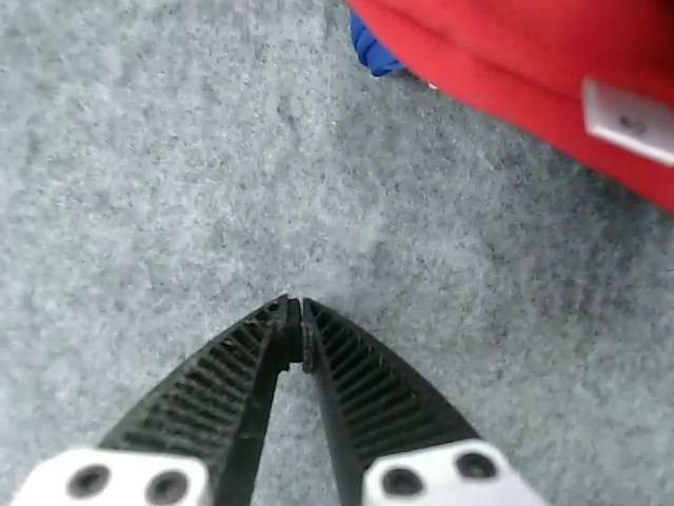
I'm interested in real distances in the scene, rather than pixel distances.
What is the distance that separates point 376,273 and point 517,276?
0.163 ft

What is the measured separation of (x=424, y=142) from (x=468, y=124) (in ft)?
0.054

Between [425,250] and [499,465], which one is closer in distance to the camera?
[499,465]

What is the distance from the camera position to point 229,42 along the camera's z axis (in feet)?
0.554

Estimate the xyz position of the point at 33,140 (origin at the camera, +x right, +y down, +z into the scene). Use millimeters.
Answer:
(-104, -38, 168)

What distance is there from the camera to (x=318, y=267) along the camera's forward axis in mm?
168

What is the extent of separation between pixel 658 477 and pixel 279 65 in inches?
7.83

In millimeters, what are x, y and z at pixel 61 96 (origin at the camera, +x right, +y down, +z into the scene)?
(-94, -54, 169)

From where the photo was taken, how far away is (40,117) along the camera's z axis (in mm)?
168

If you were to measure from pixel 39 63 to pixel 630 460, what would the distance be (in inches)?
9.89

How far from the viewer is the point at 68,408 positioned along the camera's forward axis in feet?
0.540

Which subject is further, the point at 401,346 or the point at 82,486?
the point at 401,346

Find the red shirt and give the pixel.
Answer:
(526, 63)

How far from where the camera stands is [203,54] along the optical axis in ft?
0.554

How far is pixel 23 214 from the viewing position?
6.57 inches

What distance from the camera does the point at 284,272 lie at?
167mm

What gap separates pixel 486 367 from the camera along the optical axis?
0.554 ft

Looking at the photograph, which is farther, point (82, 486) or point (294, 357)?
point (294, 357)
